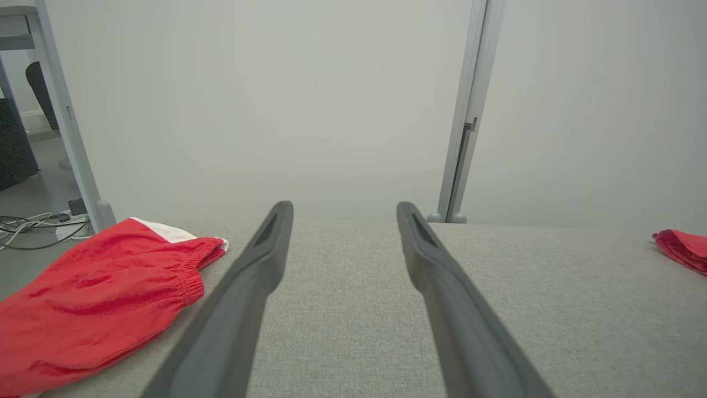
distance camera the spot at [55, 271]
Measure in centimeters. A rough figure will do. Spell it out.
twenty-nine centimetres

Depth-wise, the spot at [175, 26] or the spot at [633, 180]: which comes first?
the spot at [175, 26]

i need the depth for the spot at [177, 206]
Measure in centimeters. A rough figure will do. Spell it out.
seventy-six centimetres

Not the pixel distance, the real one: how far is the spot at [55, 271] from the spot at [438, 113], in centimeters? A rough figure will do. Spell it out.
seventy-one centimetres

Give me the depth of the spot at [112, 166]. Measure in centimeters. A rough figure will do. Spell it out.
seventy-two centimetres

